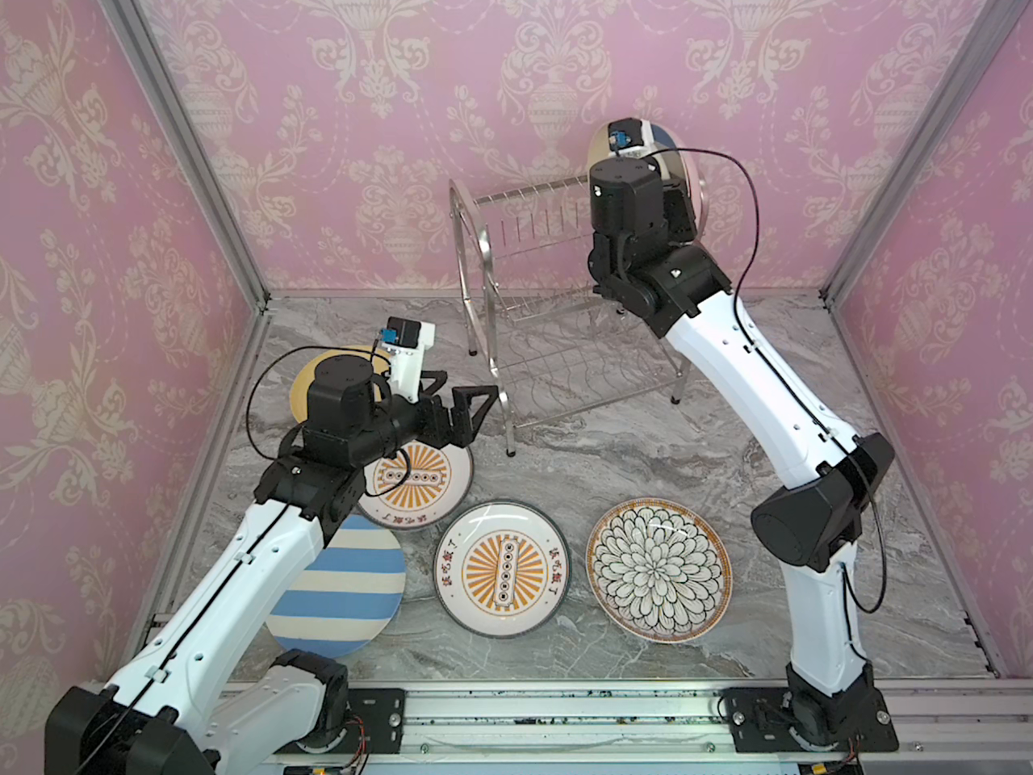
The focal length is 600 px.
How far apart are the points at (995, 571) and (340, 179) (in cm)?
119.6
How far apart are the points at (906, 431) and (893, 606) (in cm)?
34.4
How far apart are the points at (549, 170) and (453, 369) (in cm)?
39.7
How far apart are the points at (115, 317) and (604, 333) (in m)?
0.809
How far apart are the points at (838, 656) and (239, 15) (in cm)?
110.5
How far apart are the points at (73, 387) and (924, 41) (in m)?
1.270
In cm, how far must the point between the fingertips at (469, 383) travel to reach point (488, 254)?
16.5
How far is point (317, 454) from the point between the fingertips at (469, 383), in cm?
22.3
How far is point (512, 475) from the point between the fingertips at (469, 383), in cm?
27.5
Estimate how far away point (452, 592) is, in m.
0.846
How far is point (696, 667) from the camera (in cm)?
79.5
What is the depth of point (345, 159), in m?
1.039
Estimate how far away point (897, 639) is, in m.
0.816
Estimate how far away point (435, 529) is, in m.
0.916
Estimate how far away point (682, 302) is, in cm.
54.6
